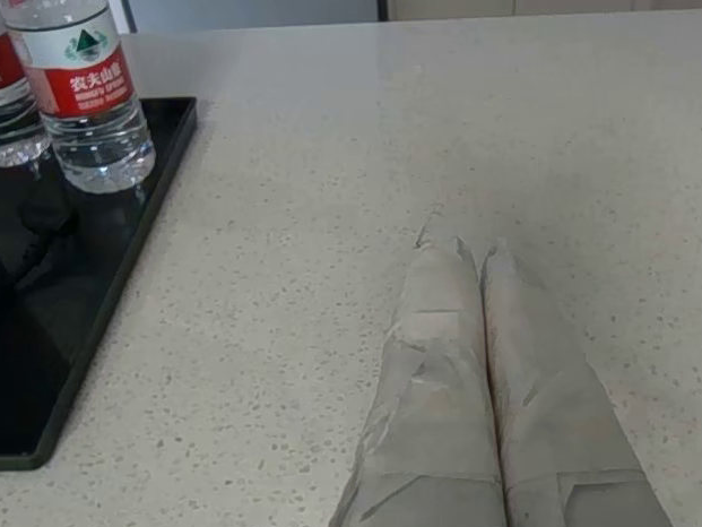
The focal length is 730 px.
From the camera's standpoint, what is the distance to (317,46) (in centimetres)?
67.0

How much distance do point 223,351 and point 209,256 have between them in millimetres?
83

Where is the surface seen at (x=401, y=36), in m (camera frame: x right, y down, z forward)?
(0.047, -0.205, 0.673)

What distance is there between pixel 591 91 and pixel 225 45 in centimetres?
33.5

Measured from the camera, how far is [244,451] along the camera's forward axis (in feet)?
1.098

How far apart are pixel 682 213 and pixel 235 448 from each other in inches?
11.69

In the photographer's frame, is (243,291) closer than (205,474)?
No

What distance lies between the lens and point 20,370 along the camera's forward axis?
391mm

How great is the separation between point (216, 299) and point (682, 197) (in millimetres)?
292

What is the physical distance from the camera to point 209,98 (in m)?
0.606

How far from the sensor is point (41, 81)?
48.8cm

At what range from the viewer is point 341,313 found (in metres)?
0.397

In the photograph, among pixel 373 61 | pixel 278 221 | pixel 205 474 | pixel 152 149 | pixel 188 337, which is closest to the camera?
pixel 205 474

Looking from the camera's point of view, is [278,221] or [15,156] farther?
[15,156]

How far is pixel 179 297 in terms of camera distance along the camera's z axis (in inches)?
16.59

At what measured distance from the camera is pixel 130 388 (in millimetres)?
372

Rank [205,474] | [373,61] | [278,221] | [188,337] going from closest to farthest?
[205,474], [188,337], [278,221], [373,61]

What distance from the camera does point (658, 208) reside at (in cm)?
43.7

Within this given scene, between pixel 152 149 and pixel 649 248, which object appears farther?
pixel 152 149

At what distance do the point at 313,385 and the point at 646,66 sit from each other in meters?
0.409

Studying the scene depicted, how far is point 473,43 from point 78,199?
35.4 cm

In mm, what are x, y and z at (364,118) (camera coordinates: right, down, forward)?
(11, -109, 560)

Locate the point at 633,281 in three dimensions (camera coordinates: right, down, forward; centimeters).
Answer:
(15.6, 1.0, 38.9)
